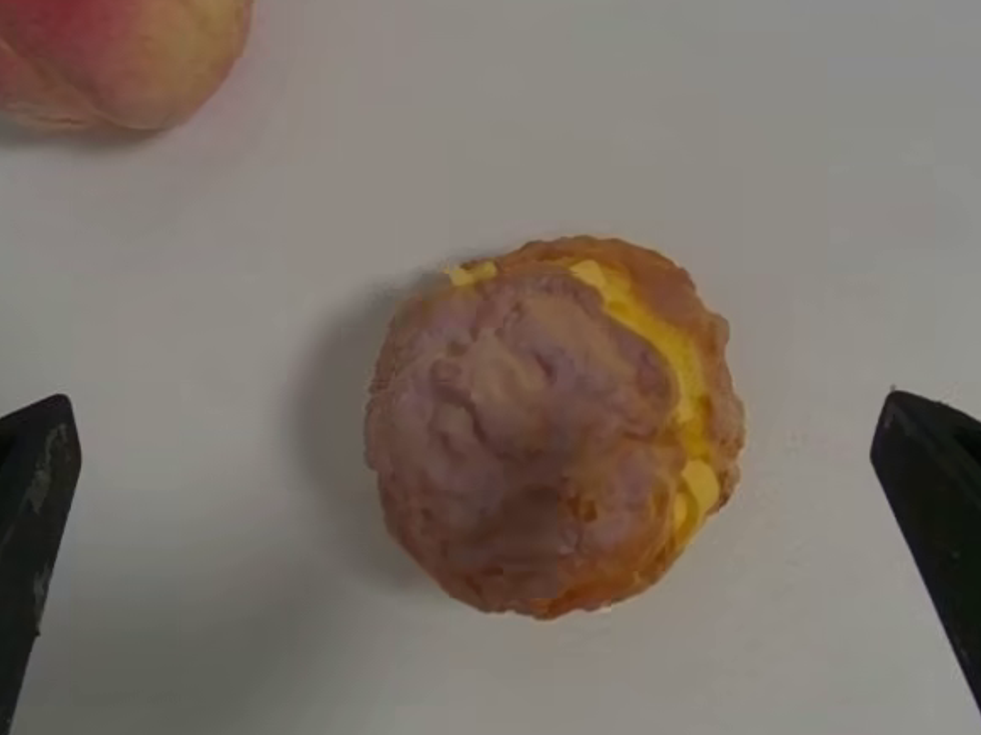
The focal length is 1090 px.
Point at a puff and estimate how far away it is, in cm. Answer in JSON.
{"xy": [556, 426], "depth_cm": 19.0}
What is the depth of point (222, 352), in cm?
26.2
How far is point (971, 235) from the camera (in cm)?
23.9
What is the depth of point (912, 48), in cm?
24.2
